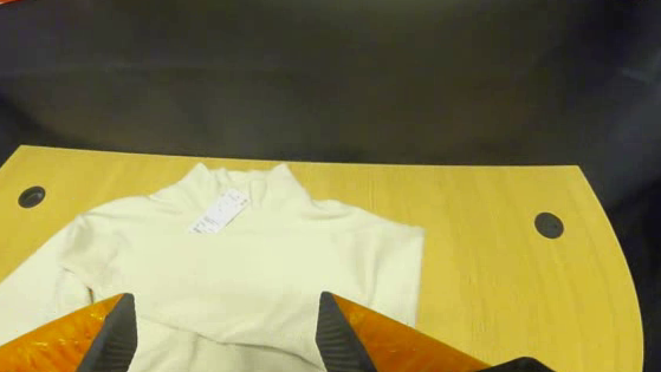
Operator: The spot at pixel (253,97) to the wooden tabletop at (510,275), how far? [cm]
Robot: Approximately 48.2 cm.
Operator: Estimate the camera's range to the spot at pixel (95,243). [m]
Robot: The depth is 0.456 m.
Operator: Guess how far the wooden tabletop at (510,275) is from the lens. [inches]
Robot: It's about 19.0 in away.
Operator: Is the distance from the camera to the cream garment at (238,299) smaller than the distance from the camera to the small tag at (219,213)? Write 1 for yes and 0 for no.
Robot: 1
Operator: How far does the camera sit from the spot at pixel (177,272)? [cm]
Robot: Its depth is about 44.9 cm.
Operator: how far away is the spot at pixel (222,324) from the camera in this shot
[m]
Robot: About 0.401 m.
